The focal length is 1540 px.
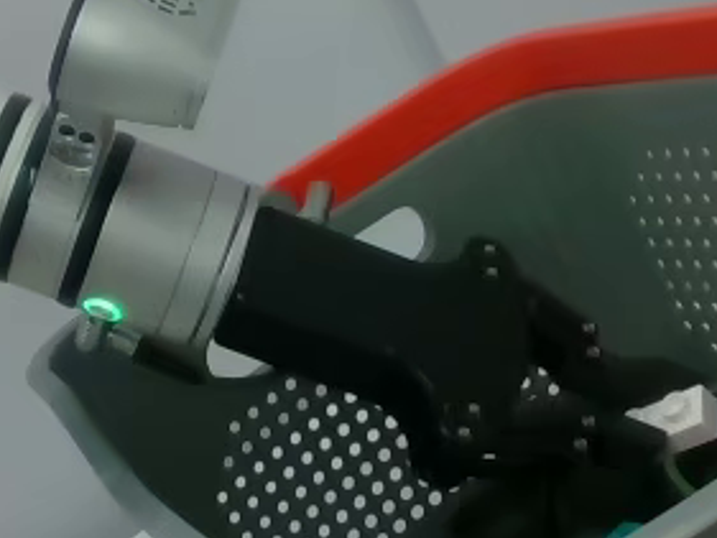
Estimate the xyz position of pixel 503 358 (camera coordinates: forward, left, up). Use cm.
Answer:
(47.1, -4.4, -2.7)

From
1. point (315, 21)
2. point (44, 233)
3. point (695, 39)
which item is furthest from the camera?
point (315, 21)

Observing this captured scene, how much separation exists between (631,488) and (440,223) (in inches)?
5.16

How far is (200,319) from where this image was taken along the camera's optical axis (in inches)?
17.73

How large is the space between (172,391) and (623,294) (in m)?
0.189

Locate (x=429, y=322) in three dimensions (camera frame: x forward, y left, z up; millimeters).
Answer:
(466, -21, -16)

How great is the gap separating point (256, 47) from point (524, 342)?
1.402ft

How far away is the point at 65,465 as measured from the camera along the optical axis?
0.865 metres

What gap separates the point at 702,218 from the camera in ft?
1.906

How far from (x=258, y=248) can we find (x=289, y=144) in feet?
1.431

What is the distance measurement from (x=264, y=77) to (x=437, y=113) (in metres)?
0.268

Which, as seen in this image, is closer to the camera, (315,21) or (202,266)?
(202,266)

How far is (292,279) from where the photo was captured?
1.489 feet

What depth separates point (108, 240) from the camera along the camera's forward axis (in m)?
0.440

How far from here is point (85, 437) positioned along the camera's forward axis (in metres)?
0.500

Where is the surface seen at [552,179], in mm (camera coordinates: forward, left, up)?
(624, -77, 36)

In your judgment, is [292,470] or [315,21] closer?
[292,470]

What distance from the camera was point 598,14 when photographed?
721 mm

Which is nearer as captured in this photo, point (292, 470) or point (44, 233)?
point (44, 233)

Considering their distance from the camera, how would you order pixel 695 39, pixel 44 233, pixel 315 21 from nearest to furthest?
pixel 44 233
pixel 695 39
pixel 315 21

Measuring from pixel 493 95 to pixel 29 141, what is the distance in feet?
0.792

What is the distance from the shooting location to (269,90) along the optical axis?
2.862ft

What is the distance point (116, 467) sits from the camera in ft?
1.608
